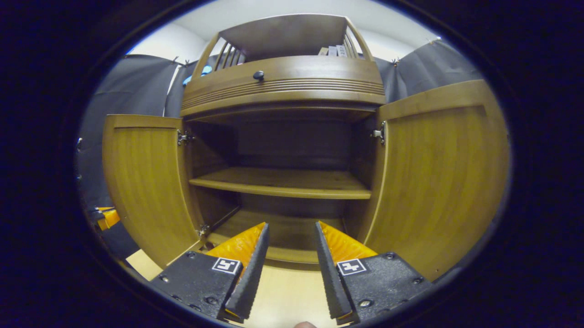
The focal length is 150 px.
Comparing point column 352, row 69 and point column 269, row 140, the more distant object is point column 269, row 140.
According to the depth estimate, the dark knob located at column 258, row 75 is 25.9 centimeters from the camera.
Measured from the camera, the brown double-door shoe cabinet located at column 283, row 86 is 27.0 centimeters away.
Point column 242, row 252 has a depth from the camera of 8.9 centimeters.
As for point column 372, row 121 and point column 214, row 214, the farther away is point column 214, row 214.
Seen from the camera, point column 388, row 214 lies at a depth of 23.7 centimeters.
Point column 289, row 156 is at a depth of 63.9 centimeters.
